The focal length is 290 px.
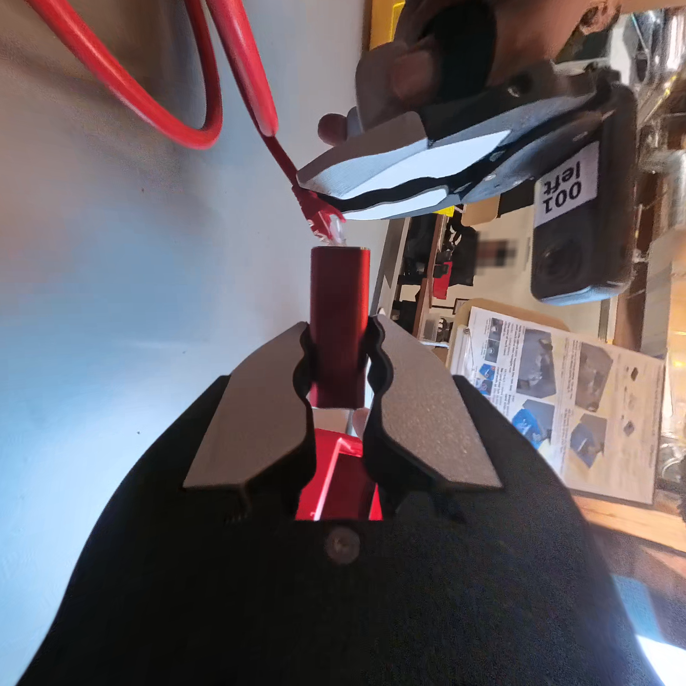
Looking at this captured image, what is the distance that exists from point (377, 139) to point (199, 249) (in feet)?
0.317

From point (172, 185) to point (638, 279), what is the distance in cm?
489.7

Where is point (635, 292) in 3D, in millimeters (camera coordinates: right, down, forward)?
(3573, -614, 3520)

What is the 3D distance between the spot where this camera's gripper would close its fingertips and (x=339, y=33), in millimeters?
263

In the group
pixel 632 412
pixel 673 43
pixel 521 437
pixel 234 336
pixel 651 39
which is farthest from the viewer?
pixel 651 39

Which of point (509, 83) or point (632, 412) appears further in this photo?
point (632, 412)

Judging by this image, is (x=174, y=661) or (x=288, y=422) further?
(x=288, y=422)

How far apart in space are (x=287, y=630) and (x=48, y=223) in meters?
0.124

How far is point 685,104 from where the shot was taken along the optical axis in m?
3.179

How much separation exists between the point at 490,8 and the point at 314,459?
172mm

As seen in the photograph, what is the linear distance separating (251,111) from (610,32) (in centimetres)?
643.3

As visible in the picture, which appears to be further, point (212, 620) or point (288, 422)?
point (288, 422)

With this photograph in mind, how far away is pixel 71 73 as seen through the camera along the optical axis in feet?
0.290

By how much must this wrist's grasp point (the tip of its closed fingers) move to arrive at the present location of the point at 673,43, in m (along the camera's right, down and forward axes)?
(3.274, -2.961, 2.708)

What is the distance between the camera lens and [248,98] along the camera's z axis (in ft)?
0.348

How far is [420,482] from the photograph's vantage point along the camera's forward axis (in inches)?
2.55

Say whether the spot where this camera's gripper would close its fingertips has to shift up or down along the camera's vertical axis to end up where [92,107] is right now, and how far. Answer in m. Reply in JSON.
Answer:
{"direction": "up", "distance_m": 0.069}

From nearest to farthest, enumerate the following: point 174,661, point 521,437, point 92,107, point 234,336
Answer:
point 174,661 < point 521,437 < point 92,107 < point 234,336

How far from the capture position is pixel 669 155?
9.594 feet

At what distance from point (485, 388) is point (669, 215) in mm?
3880

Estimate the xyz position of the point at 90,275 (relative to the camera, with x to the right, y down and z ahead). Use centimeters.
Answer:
(-8.9, -2.4, 10.2)

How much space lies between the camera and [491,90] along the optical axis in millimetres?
110

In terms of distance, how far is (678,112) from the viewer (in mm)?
3217

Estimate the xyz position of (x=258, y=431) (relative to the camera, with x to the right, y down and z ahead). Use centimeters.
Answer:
(-2.2, 2.3, 7.5)

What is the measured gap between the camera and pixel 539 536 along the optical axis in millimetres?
54

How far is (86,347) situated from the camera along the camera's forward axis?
0.105m

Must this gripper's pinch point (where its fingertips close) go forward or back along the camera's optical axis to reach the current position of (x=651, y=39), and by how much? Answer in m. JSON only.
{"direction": "forward", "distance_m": 3.033}
